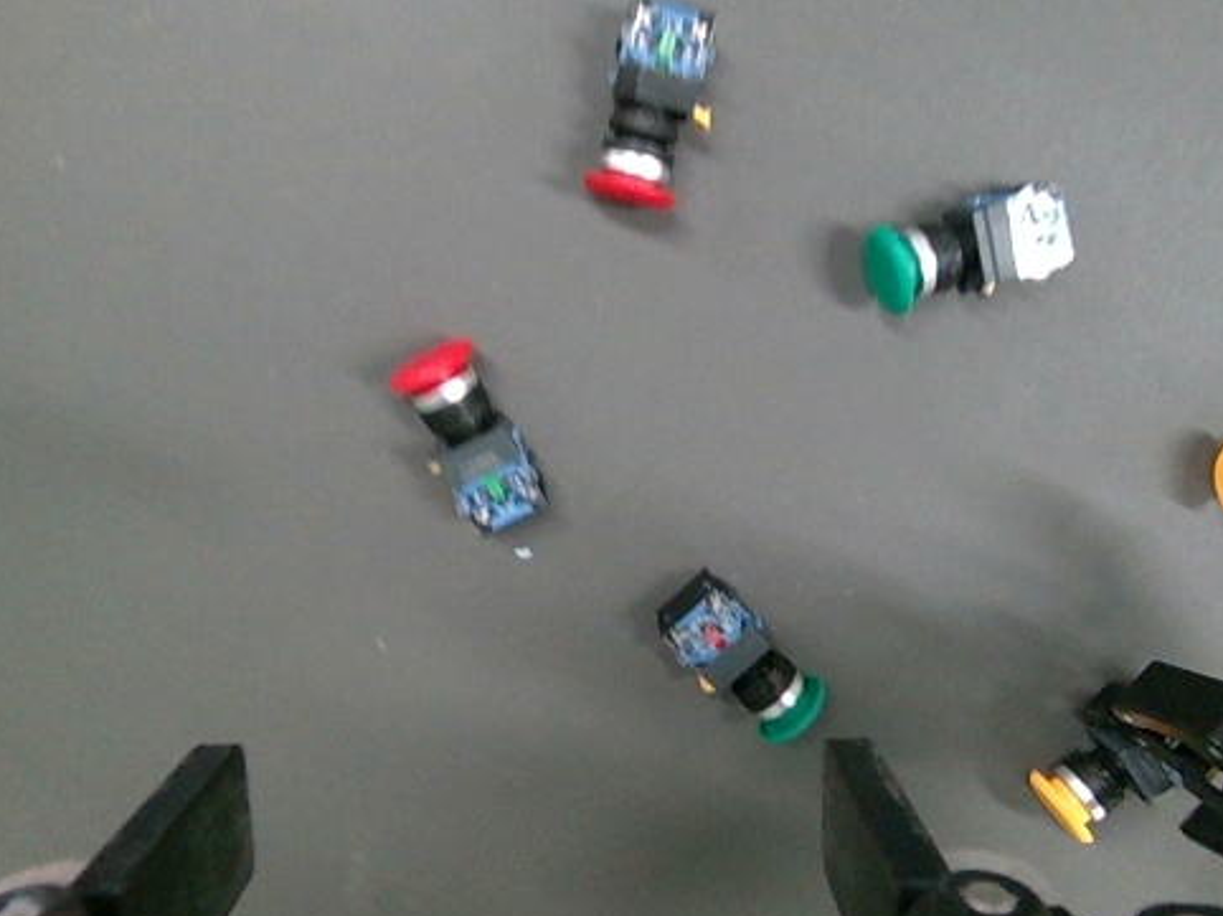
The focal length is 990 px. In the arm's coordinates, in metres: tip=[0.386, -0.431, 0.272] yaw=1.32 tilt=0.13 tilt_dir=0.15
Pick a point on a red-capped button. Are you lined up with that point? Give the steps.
Red-capped button: pixel (450, 359)
Spot straight below the gripper: (545, 443)
Error right in the image ≈ -0.037 m
Error up in the image ≈ 0.042 m
Image right, in the arm's axes = (cos(yaw), sin(yaw)) = (cos(1.32), sin(1.32)) = (0.248, 0.969)
Image up, in the arm's axes = (-sin(yaw), cos(yaw)) = (-0.969, 0.248)
Move = error right × image right + error up × image up = -0.037 × (0.248, 0.969) + 0.042 × (-0.969, 0.248) = (-0.050, -0.025) m
Goal = tip + move = (0.386, -0.431) + (-0.050, -0.025) = (0.336, -0.456) m
Length of the move = √((-0.050)² + (-0.025)²) = 0.056 m
Lined up (within 0.02 m)? 0.056 ≥ 0.02, so no
